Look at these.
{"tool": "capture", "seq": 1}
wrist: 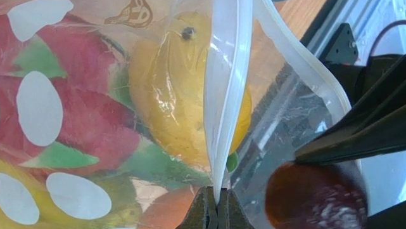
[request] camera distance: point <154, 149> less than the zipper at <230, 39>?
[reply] No
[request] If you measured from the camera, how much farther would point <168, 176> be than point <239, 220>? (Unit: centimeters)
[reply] About 5.3cm
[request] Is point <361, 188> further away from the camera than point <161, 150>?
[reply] Yes
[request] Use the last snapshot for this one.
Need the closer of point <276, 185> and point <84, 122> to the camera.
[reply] Point <84, 122>
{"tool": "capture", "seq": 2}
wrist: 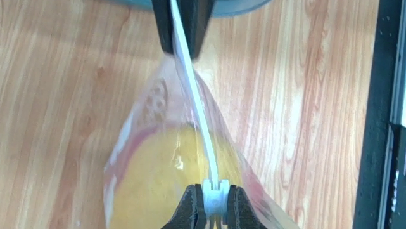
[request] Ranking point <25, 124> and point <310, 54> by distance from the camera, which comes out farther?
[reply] Point <310, 54>
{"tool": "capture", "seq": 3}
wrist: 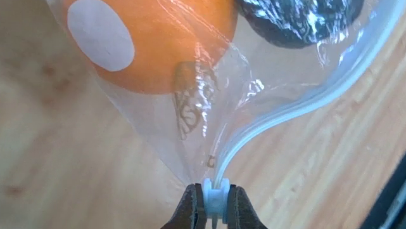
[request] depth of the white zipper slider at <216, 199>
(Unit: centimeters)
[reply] About 13.0cm
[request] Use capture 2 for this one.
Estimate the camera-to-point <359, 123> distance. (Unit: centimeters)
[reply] About 41.0cm
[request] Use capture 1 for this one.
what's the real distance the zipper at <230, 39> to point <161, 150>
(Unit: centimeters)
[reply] About 5.4cm
